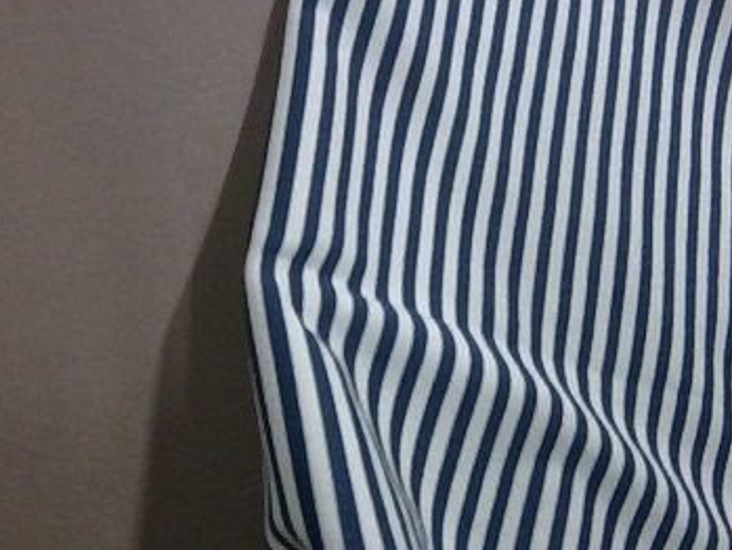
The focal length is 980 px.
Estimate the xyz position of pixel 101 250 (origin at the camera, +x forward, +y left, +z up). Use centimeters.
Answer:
(17.7, 4.8, 0.4)

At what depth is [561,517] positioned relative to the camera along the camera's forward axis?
0.197 meters

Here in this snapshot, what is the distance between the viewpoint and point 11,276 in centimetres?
17.0

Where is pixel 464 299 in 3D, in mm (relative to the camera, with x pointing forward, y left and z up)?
(200, -20, -5)

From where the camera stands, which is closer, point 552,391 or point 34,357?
point 34,357

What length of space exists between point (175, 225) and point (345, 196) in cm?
3.4

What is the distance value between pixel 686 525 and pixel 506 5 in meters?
0.119

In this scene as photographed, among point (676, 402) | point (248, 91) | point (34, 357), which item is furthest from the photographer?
point (676, 402)

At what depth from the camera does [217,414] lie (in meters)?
0.180

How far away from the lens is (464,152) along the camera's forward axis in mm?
206

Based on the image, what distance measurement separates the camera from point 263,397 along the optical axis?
168 millimetres

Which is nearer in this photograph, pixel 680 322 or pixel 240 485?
pixel 240 485

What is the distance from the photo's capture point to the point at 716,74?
0.767 ft

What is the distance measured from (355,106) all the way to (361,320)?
0.045m

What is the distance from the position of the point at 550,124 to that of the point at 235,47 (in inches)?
2.79

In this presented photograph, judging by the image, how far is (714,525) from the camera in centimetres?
21.0

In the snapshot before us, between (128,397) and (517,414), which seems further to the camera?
(517,414)

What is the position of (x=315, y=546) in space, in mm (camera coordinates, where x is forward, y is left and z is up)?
(156, 8, -44)

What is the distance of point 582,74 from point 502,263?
0.162ft

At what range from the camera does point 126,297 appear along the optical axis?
0.177 metres

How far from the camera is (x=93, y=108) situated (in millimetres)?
180

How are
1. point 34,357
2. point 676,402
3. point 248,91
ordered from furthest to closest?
point 676,402, point 248,91, point 34,357
